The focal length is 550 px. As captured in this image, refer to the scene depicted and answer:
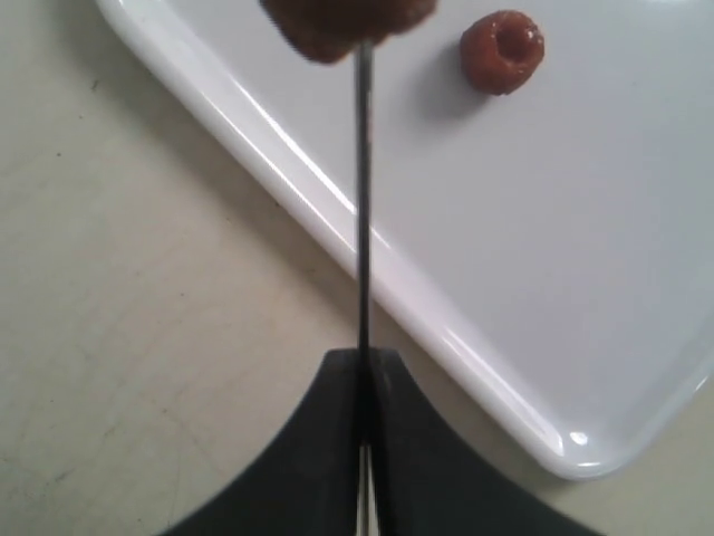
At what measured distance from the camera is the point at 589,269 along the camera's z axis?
0.680 ft

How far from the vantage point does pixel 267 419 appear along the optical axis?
18.7 cm

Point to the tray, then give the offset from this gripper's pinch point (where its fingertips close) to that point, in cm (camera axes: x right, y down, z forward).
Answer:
(335,207), offset (-0.8, -4.4, 6.1)

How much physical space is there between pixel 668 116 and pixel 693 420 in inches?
4.89

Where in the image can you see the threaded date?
(335,28)

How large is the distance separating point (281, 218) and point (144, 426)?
8.0 centimetres

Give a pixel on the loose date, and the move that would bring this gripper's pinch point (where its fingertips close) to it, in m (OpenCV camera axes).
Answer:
[502,50], offset (0.045, -0.092, 0.053)

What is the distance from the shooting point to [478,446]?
206 mm

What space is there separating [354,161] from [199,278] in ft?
0.207

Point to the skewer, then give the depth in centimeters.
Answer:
[363, 223], 18.3 centimeters

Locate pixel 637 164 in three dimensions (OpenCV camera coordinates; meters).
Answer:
(0.106, -0.029, 0.207)

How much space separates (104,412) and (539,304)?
153 mm

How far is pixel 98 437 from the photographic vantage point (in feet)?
0.572

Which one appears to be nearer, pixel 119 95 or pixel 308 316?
pixel 119 95

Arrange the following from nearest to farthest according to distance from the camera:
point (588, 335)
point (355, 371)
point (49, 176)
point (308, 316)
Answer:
point (355, 371)
point (49, 176)
point (308, 316)
point (588, 335)

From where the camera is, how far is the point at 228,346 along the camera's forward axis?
181 mm

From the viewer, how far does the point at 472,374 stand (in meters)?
0.194

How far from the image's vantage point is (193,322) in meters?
0.177

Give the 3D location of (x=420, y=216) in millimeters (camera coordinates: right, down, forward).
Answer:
(23, -9, 190)

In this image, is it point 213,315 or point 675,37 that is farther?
point 675,37

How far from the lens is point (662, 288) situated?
21.6 centimetres
